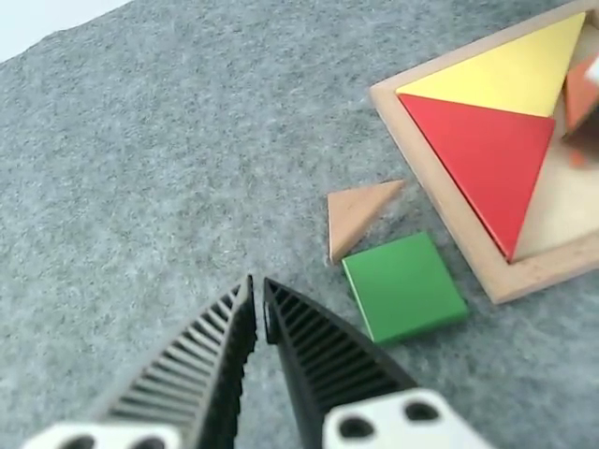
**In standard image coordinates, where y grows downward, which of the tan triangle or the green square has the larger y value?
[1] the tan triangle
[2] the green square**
2

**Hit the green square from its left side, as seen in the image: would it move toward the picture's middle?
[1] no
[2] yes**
1

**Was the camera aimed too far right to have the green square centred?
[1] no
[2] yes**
1

